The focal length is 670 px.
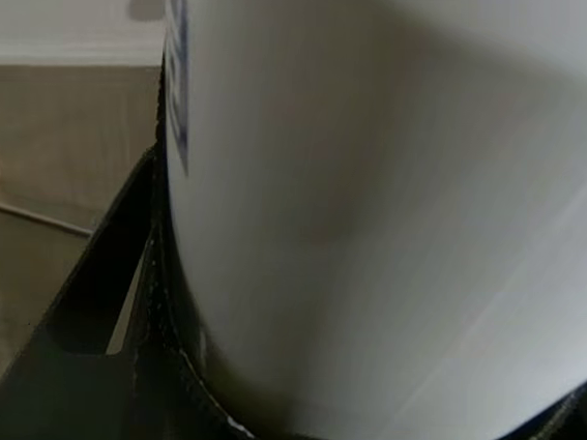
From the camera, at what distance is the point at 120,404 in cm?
7.3

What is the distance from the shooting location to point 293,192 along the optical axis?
53mm

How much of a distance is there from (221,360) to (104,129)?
26.81 inches

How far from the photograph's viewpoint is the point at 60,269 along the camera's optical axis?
830 millimetres

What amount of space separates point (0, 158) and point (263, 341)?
848 mm

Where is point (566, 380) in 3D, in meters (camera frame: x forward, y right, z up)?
(0.069, 0.028, -0.016)

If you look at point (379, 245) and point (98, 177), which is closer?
point (379, 245)

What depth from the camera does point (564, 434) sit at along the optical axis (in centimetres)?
8.0

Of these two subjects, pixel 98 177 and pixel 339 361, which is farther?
pixel 98 177

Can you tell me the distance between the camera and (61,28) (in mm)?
297

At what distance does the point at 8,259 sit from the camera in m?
0.847

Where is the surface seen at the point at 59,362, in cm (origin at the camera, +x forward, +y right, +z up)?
(7.6, -2.7, -1.7)

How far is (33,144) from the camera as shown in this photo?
782mm

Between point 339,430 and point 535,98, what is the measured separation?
1.77 inches

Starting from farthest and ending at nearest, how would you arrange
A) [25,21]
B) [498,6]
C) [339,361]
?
[25,21], [339,361], [498,6]

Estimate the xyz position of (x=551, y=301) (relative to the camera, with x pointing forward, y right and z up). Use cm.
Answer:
(5.8, 2.2, -0.7)

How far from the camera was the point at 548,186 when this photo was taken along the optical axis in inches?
1.92

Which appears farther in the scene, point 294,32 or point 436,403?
point 436,403

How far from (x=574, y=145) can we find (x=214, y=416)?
55 millimetres

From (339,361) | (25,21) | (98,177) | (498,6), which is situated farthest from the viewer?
(98,177)

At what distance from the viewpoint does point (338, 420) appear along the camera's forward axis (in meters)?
0.073

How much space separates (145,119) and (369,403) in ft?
2.108

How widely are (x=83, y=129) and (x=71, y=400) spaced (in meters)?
0.702
